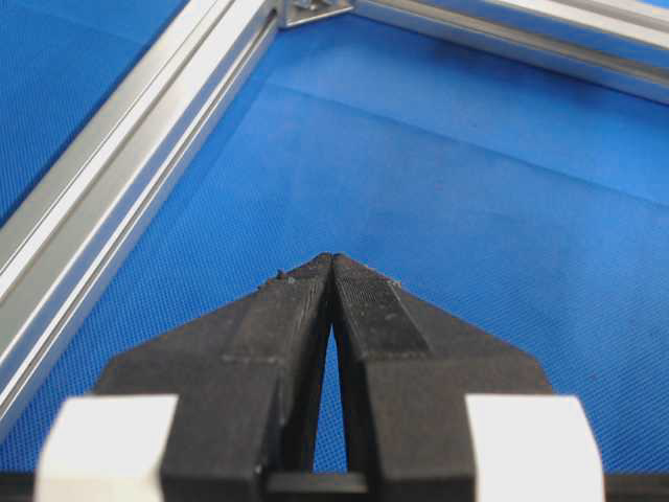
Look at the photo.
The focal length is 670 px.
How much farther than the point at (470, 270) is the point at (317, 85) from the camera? Approx. 52 millimeters
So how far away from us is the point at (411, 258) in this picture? Approx. 235 millimeters
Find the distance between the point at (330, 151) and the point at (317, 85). Approx. 38 millimeters
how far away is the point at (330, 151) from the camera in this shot Approx. 264 millimeters
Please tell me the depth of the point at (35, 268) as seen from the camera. Approx. 203 millimeters
